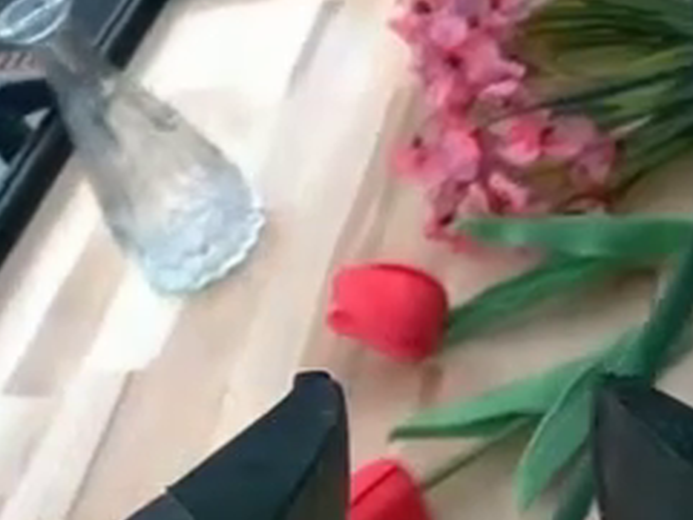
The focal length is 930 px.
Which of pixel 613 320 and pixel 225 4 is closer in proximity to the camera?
pixel 613 320

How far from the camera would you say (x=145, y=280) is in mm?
469

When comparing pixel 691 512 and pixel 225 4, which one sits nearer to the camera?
pixel 691 512

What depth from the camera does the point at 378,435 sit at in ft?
1.152

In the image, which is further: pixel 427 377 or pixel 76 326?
pixel 76 326

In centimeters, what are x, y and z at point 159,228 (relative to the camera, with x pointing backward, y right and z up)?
(-42.9, -8.5, 1.5)

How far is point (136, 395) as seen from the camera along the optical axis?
0.418 meters

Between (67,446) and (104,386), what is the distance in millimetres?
32

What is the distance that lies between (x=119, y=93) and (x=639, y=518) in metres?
0.351

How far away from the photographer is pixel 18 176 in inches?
21.83

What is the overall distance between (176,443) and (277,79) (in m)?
0.242

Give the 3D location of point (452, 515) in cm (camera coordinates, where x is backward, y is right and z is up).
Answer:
(-31.7, 3.6, -8.7)

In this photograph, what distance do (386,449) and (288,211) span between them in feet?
0.507

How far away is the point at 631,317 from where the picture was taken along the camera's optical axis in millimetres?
339

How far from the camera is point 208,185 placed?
0.432m

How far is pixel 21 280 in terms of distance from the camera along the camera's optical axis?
0.510 meters

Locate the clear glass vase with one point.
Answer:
(136, 156)

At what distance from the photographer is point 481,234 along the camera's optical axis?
35.4cm
